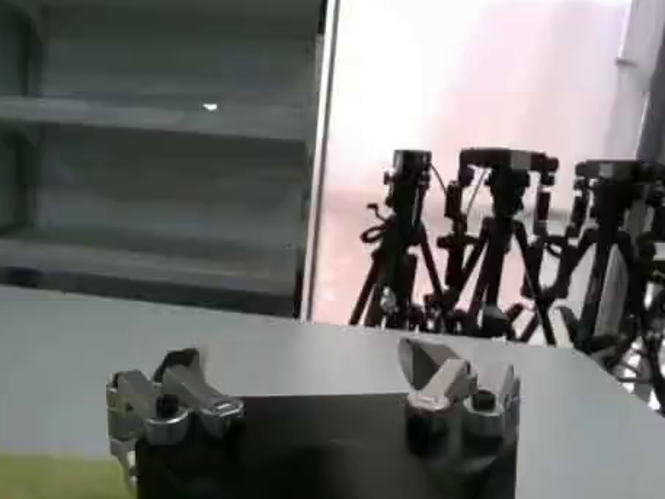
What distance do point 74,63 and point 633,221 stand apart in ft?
5.414

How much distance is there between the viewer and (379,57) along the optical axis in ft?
5.170

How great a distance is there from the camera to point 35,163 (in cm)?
146.2

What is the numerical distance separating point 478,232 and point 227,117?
2.343 ft

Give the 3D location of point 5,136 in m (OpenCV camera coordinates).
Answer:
(-0.961, -0.333, 1.341)

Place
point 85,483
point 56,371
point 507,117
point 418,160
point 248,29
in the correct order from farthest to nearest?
point 507,117 > point 248,29 > point 418,160 > point 56,371 > point 85,483

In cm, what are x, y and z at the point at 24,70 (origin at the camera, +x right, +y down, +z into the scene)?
(-94.2, -54.7, 140.0)

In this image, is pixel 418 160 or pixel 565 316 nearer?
pixel 418 160

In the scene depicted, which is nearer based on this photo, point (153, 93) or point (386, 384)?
point (386, 384)

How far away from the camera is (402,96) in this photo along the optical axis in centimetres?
160.8

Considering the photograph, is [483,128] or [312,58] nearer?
[312,58]

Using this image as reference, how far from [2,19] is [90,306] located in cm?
111.9

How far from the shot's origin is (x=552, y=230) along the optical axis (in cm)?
155.6

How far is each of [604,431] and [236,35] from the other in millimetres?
1366

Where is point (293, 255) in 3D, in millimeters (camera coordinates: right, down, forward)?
(-117, 17, 1405)

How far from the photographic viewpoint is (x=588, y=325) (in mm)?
1293

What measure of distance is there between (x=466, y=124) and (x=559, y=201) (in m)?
0.397

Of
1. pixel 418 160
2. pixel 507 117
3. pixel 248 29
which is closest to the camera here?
pixel 418 160

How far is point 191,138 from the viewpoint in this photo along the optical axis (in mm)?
1446

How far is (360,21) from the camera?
1548 mm

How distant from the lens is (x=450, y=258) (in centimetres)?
125.6

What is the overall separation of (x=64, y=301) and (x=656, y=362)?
4.324 ft

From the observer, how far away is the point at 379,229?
145.4 cm
